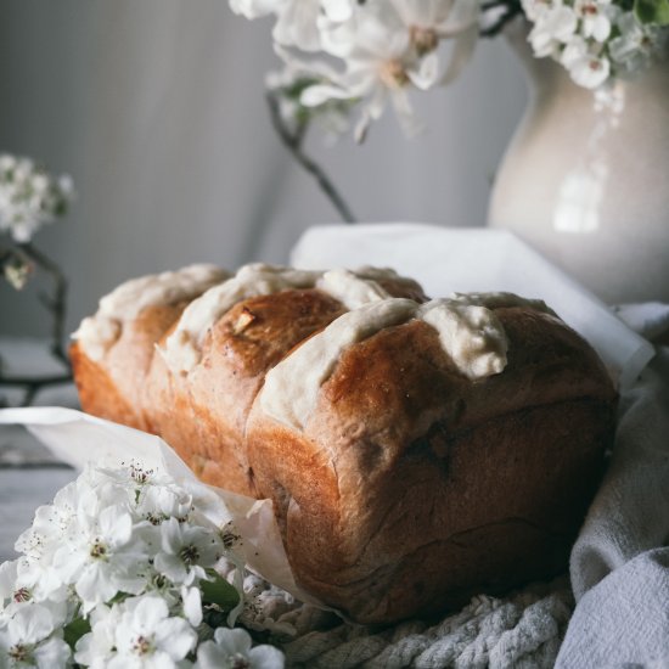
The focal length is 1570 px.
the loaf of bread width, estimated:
0.117 metres.
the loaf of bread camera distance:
0.523 metres.
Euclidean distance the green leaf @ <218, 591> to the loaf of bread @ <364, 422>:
0.074 metres.
